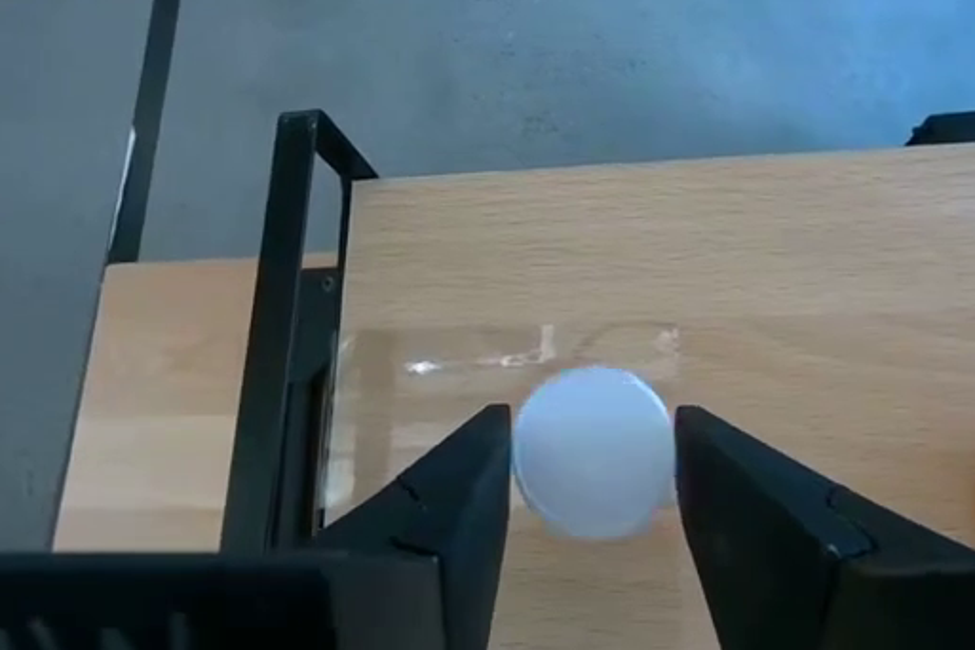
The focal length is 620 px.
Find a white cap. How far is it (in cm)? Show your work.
Position in the image: (592, 426)
Edges: (594, 367), (594, 538)
Size in pixels = 538 - 367 = 171 px
Physical size: about 2.7 cm
Depth = focal length * physical size / size in pixels = 620 * 2.7 / 171 = 9.8 cm
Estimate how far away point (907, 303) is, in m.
0.159
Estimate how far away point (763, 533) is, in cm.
7.1
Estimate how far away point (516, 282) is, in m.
0.174
